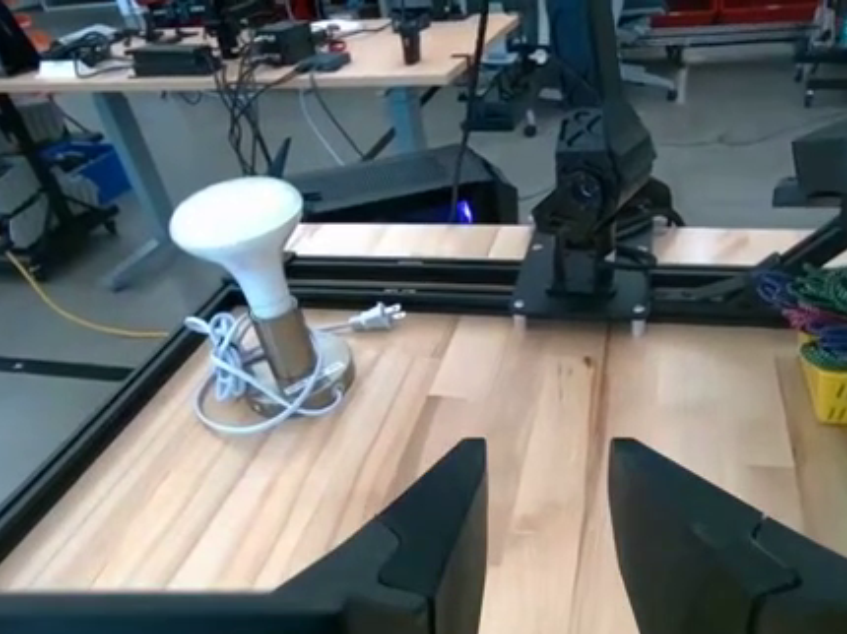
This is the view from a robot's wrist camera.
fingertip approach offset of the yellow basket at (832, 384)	30.5cm
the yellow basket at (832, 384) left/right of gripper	Right
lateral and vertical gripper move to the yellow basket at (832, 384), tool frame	Right 21.9cm, then down 10.8cm
